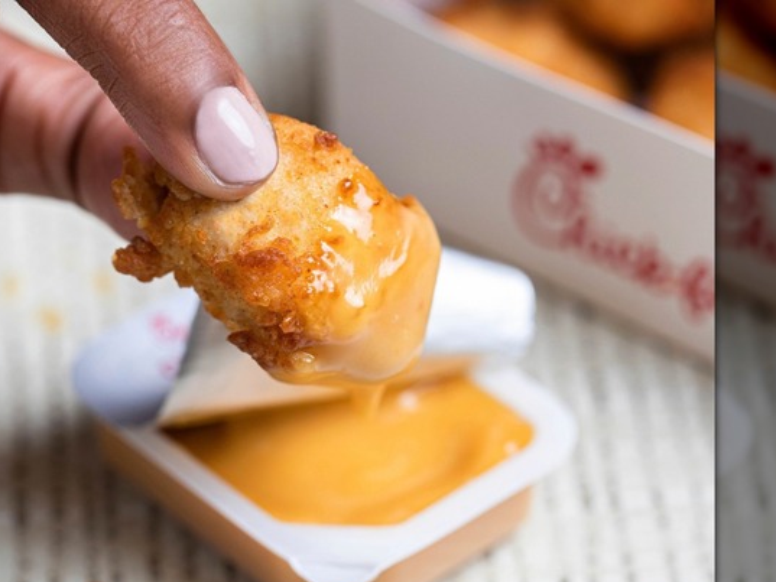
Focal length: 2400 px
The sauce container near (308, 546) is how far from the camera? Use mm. 316 millimetres
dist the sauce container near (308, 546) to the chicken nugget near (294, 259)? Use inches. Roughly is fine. 2 inches
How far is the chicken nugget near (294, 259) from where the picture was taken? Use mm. 273 millimetres
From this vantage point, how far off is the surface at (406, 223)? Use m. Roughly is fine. 0.28 metres
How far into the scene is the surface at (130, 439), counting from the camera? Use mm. 336 millimetres
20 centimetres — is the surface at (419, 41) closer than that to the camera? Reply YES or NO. NO
